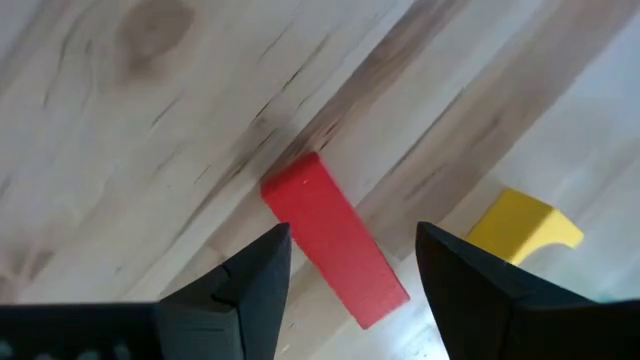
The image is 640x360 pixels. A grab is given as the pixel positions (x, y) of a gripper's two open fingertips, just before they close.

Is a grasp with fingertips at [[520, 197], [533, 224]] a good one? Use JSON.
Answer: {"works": false, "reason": "too_narrow"}

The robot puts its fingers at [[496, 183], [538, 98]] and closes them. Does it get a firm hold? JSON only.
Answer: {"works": false, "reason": "misses"}

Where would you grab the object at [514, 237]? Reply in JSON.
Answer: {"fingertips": [[492, 252], [530, 179]]}

